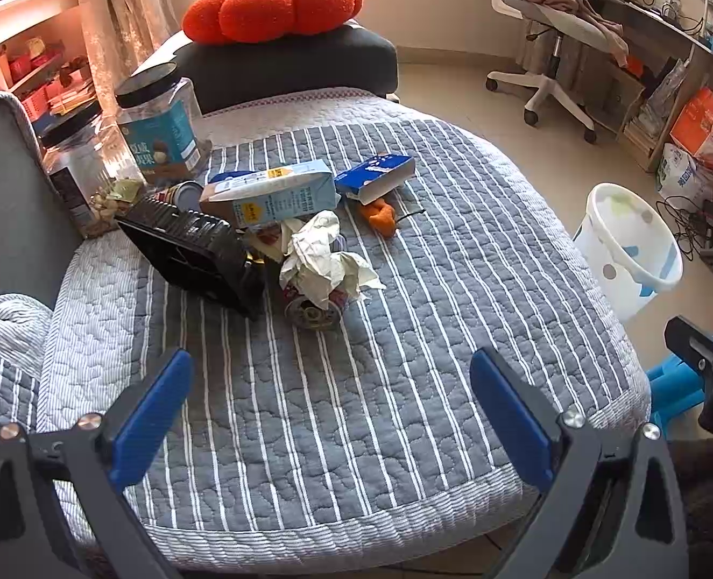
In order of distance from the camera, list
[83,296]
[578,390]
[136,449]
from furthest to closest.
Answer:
[83,296]
[578,390]
[136,449]

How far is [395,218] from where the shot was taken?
0.371 meters

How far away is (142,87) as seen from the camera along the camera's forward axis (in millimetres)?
270

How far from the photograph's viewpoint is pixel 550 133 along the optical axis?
3.476 feet

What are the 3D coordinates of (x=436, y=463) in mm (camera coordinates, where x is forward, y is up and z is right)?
(228, -136, 64)

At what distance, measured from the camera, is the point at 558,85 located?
41.84 inches

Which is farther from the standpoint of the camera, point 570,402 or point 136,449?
point 570,402

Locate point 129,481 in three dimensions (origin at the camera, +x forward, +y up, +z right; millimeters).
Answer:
(62, -53, -58)

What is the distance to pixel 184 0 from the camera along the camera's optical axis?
864 mm

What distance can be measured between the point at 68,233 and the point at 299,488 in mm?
397

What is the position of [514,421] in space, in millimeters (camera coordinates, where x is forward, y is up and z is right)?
(85, -40, 47)

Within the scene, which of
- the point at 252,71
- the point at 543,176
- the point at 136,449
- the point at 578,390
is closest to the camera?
the point at 136,449

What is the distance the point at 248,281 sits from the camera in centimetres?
25.5

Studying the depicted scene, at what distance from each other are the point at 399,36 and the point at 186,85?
4.799ft

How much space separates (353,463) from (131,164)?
52.1 centimetres

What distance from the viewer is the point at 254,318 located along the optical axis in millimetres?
291

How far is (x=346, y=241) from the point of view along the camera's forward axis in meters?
0.348

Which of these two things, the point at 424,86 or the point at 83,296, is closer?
the point at 83,296

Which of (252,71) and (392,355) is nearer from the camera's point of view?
(392,355)

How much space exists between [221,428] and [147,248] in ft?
0.531

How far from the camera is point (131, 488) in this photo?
19.3 cm

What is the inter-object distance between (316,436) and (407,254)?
20.0 cm

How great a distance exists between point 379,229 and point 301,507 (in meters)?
0.267
